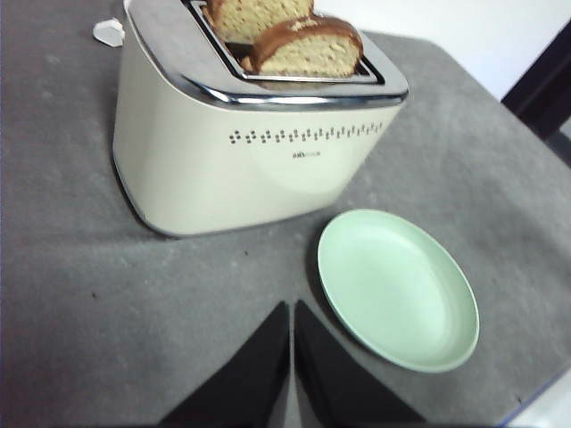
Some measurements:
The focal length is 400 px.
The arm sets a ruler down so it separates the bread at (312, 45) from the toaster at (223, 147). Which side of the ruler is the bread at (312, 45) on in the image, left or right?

right

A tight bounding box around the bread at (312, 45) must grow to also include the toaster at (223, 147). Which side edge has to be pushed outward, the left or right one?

left

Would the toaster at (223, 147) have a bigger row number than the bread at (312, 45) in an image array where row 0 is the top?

yes

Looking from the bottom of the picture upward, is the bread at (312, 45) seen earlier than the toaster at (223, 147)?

no

